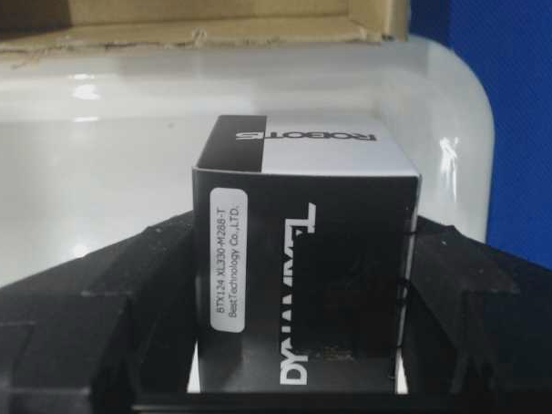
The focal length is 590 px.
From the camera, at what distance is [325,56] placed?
0.535 ft

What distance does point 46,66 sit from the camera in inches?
7.55

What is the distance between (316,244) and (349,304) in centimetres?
1.6

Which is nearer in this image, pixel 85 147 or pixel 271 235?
pixel 271 235

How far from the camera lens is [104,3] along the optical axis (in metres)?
0.19

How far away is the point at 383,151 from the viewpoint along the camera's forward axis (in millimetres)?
136

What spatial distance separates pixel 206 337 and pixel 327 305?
29 millimetres

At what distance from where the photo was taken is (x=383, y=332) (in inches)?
5.12

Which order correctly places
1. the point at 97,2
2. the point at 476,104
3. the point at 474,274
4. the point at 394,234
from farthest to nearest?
the point at 97,2, the point at 476,104, the point at 394,234, the point at 474,274

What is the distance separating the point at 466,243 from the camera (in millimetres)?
117

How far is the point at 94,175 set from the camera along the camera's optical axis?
0.696 ft

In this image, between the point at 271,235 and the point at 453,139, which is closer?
the point at 271,235

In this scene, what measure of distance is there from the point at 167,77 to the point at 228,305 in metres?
0.09

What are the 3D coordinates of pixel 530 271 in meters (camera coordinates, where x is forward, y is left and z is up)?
(0.101, -0.043, -0.011)

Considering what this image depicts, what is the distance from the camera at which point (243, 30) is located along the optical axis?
0.491 feet

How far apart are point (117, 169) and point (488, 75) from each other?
13.3 cm

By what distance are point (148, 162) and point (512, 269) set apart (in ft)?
0.46

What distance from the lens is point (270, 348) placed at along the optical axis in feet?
0.43

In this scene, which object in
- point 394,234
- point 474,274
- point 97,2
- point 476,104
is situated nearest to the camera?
point 474,274

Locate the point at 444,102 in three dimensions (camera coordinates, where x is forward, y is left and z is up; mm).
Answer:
(167, -48, 29)

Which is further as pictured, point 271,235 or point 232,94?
point 232,94

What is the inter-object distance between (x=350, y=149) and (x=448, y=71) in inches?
1.77

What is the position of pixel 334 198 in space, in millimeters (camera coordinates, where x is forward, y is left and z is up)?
(119, -12, 2)
